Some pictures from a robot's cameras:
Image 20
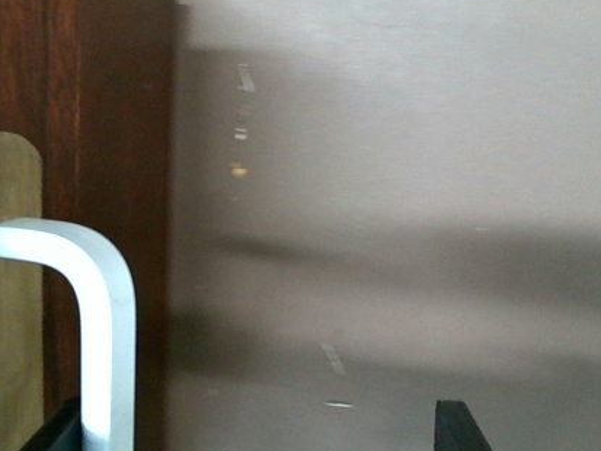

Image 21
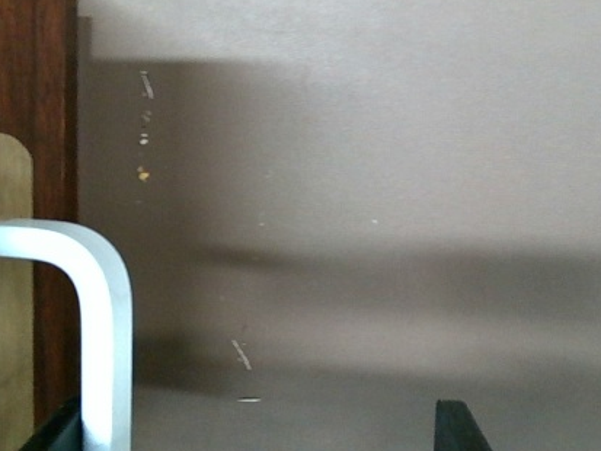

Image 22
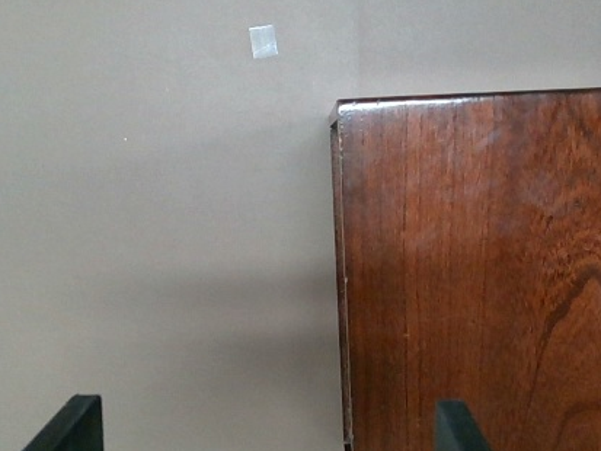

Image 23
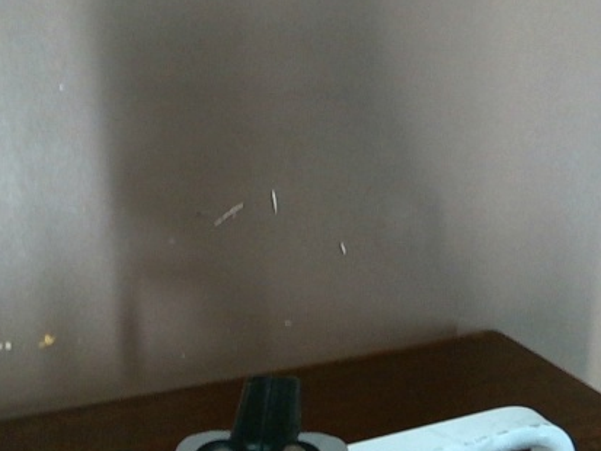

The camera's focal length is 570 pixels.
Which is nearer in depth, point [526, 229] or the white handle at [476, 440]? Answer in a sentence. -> It looks like the white handle at [476, 440] is nearer.
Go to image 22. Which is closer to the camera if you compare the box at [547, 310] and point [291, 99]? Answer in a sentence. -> The box at [547, 310] is nearer.
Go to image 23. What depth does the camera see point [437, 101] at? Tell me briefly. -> Somewhere near 12.1 in.
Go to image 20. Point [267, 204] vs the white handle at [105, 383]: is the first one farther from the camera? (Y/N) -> Y
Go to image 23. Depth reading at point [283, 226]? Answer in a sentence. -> It's roughly 11.6 in from the lens.
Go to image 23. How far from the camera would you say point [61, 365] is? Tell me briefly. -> About 10.8 in from the camera.
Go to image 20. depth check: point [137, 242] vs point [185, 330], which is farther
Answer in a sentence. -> Point [185, 330] is more distant.
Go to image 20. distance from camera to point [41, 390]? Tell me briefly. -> Maybe 6.8 in.
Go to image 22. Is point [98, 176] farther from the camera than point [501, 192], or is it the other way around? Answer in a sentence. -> Point [98, 176] is the more distant one.
